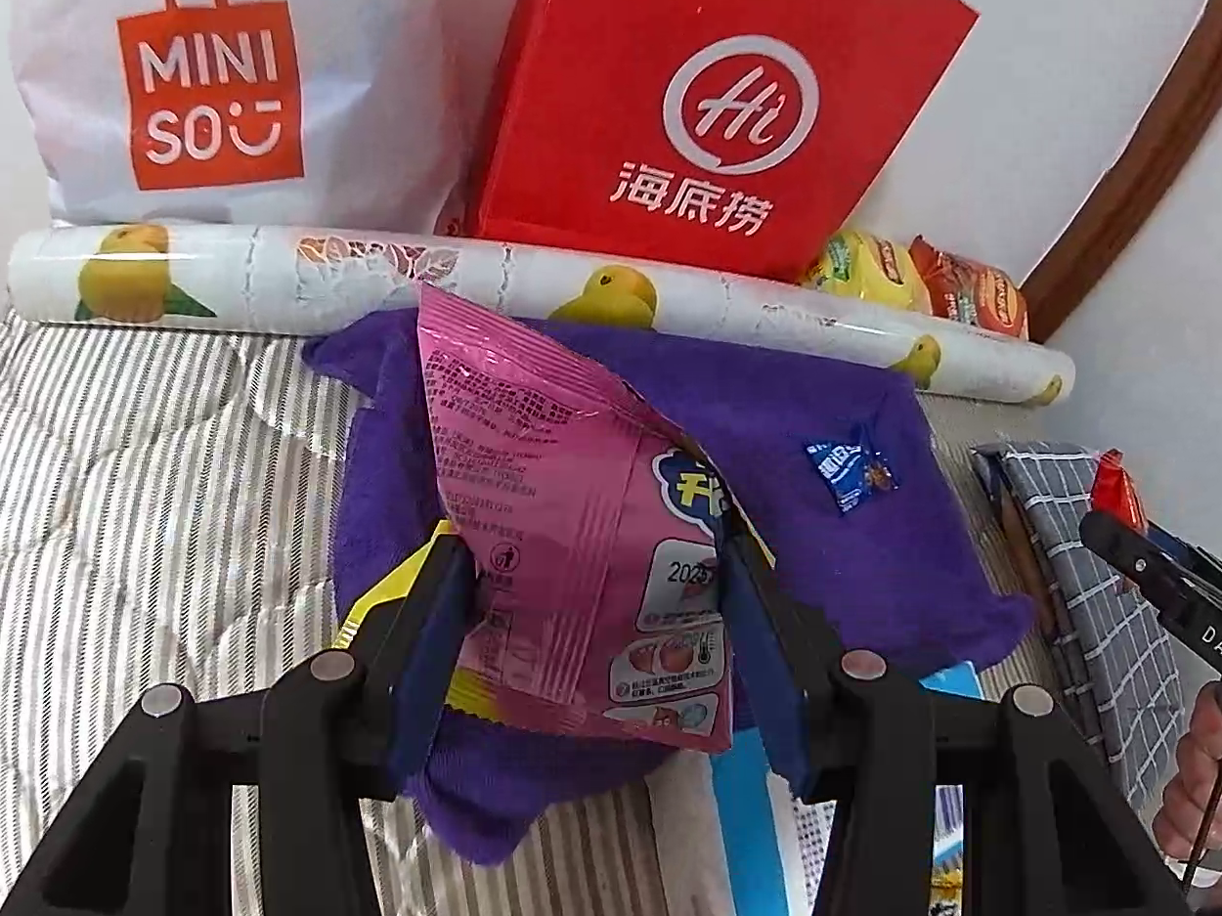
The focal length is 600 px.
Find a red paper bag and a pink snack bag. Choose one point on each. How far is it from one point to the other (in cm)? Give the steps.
Red paper bag: at (705, 80), depth: about 26.1 cm
Pink snack bag: at (568, 520), depth: about 10.8 cm
Difference across the image: about 18.6 cm
Depth difference = 26.1 - 10.8 = 15.3 cm
Distance = sqrt(difference across the image^2 + depth difference^2) = sqrt(18.6^2 + 15.3^2) = 24.1 cm
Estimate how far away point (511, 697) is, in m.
0.120
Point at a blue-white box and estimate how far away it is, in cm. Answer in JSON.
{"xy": [734, 852], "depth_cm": 14.8}
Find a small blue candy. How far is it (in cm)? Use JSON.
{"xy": [851, 476], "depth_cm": 33.4}
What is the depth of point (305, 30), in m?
0.183
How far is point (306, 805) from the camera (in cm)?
4.8
